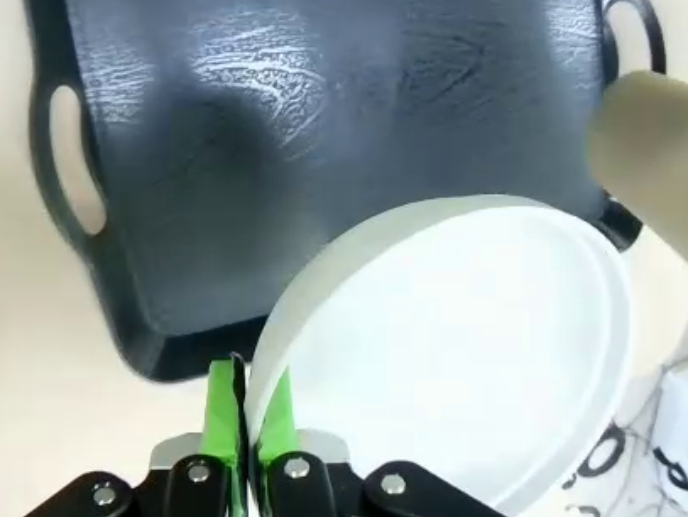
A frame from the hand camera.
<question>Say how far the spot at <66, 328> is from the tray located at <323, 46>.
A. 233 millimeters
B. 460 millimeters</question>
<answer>A</answer>
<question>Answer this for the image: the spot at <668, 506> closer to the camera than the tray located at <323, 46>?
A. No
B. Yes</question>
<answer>A</answer>
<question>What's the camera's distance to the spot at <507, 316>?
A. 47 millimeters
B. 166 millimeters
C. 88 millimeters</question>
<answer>B</answer>
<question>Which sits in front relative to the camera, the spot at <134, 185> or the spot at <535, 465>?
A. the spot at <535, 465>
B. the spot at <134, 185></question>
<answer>A</answer>
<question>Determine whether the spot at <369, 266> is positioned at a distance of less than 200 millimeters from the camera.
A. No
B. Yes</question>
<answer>B</answer>
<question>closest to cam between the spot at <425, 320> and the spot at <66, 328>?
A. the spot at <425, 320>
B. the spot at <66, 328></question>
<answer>A</answer>
